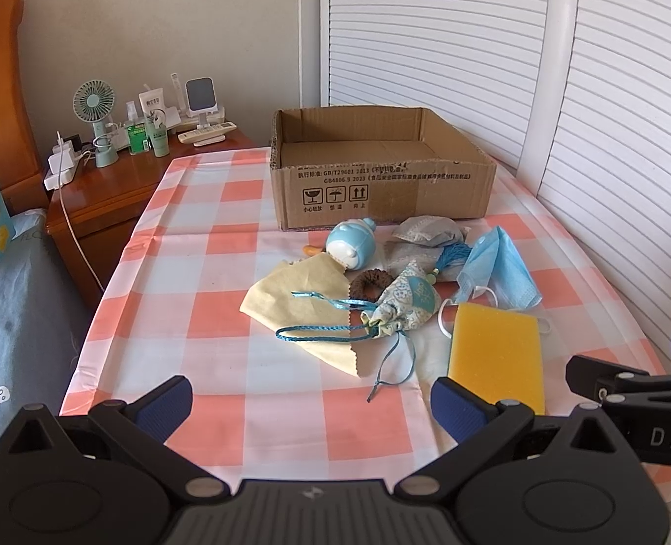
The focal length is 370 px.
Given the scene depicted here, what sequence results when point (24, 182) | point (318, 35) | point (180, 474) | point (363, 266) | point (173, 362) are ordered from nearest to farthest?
1. point (180, 474)
2. point (173, 362)
3. point (363, 266)
4. point (24, 182)
5. point (318, 35)

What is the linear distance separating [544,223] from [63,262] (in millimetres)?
853

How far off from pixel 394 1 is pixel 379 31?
96mm

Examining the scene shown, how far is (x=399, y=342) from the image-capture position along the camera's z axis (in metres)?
0.280

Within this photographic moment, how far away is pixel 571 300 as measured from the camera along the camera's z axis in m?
0.318

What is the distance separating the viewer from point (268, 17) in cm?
86.2

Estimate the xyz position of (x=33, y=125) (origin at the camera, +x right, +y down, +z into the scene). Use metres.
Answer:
(-0.789, -0.409, 0.668)

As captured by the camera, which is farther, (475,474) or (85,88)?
(85,88)

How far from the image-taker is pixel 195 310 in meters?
0.306

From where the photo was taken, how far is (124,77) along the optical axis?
2.485 ft

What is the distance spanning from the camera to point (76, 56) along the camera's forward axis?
64.1 cm

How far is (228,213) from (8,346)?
1.215ft

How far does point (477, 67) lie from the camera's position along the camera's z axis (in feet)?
1.858

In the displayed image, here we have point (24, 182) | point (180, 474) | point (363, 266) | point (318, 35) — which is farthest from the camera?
point (318, 35)

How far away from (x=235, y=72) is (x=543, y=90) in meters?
0.827

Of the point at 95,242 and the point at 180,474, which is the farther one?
the point at 95,242

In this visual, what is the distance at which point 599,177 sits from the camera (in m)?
0.414

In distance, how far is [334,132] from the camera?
56.1cm

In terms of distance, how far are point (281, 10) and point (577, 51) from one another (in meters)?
0.836

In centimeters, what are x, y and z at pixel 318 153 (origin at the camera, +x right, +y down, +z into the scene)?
(-2.4, -17.8, 53.0)

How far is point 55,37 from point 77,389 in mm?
917

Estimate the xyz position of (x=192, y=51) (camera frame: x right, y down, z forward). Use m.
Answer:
(-0.378, -0.616, 0.821)
